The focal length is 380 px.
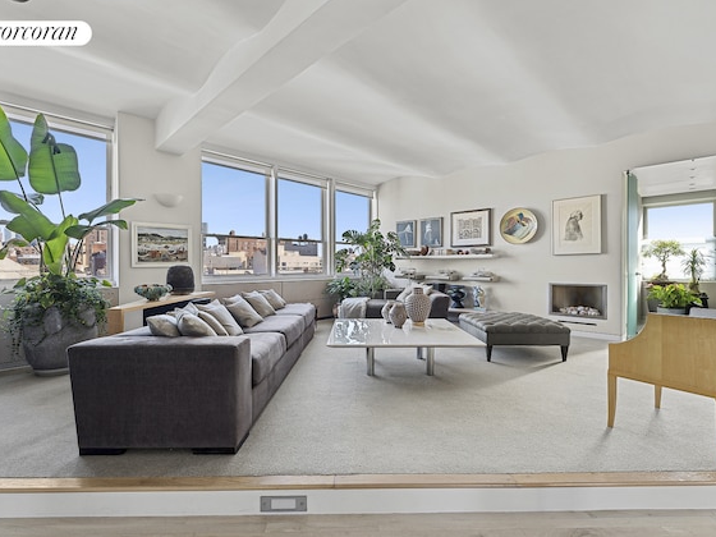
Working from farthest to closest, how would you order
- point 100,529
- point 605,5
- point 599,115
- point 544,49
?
point 599,115
point 544,49
point 605,5
point 100,529

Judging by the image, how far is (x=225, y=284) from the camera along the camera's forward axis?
5575mm

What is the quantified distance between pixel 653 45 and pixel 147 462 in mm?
4454

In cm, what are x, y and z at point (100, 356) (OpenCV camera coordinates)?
(-134, 46, 197)

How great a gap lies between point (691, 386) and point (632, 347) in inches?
12.2

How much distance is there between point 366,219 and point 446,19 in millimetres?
5396

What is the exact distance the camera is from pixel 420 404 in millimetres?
2699

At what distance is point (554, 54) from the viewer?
305 centimetres

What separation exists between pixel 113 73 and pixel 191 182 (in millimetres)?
1716

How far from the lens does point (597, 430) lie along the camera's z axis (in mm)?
2265

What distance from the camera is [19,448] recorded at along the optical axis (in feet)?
6.90

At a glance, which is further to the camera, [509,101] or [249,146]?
[249,146]

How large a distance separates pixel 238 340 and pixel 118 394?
0.65 meters

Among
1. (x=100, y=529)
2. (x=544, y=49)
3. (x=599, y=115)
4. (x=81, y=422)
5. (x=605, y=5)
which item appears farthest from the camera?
(x=599, y=115)

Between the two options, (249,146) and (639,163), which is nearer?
(639,163)

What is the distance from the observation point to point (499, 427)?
7.57ft

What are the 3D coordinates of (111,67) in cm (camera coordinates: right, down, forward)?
(-224, -183, 346)

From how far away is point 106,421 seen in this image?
1.98 meters

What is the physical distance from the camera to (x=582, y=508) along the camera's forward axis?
5.45 feet

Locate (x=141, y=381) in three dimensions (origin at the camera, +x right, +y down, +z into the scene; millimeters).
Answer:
(-1130, 590, 1977)

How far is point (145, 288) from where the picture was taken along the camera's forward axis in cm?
405

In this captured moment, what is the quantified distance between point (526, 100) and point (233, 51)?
289 cm

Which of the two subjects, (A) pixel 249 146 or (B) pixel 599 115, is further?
(A) pixel 249 146
